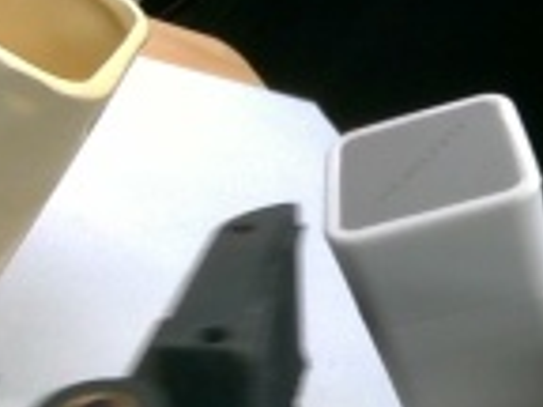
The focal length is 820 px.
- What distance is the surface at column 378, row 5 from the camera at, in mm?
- About 1527 millimetres
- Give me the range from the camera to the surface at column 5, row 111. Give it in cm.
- About 19.6 centimetres
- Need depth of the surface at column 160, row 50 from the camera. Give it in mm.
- About 591 millimetres
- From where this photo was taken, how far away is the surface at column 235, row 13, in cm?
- About 152.3 centimetres
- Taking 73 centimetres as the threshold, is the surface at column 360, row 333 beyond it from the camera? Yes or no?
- No
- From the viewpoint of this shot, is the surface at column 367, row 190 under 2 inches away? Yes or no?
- No
